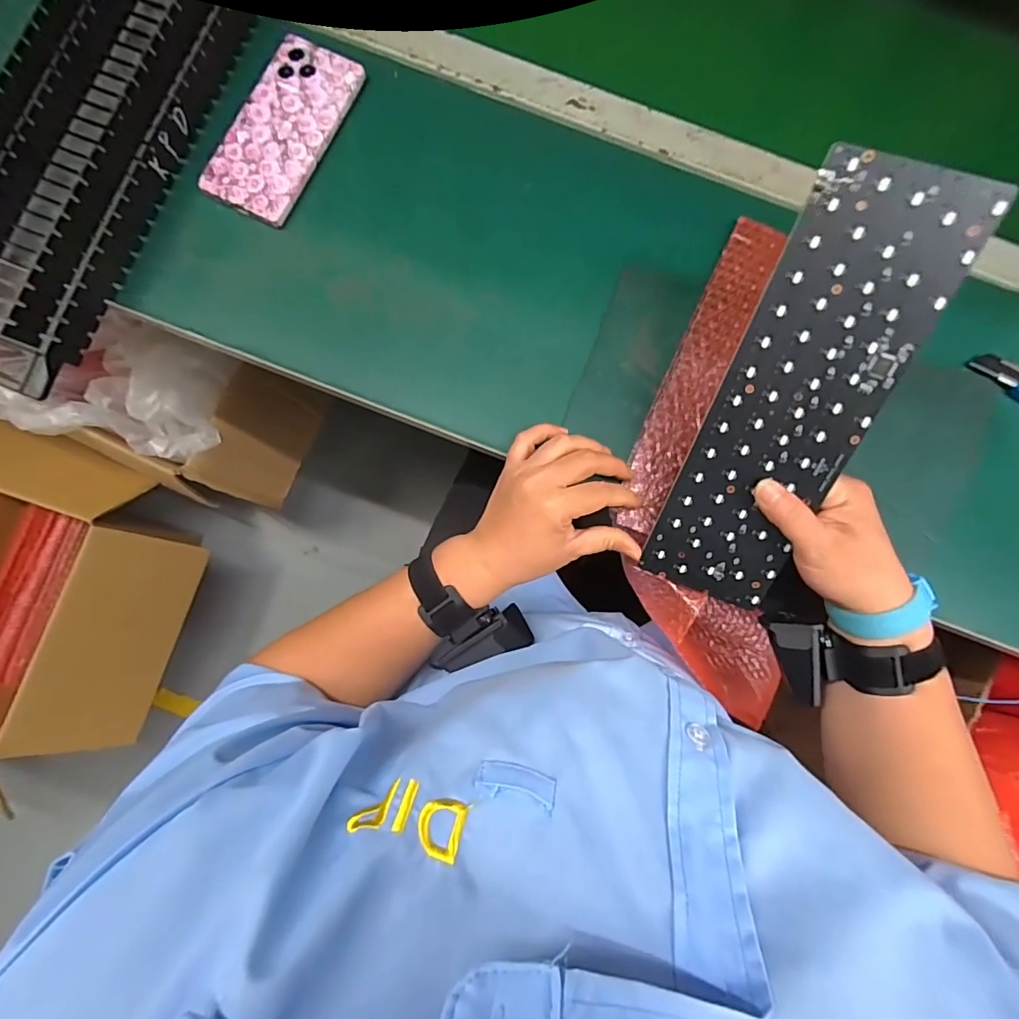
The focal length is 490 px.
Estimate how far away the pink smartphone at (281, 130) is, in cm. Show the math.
Opposite edges: (330, 50), (237, 210)
Physical size parallel to the image plane ≈ 15.9 cm
Size in the image = √((330 − 237)² + (210 − 50)²) = 185 px
Depth = focal length × physical size / size in the image = 490 × 15.9 / 185 = 42.1 cm
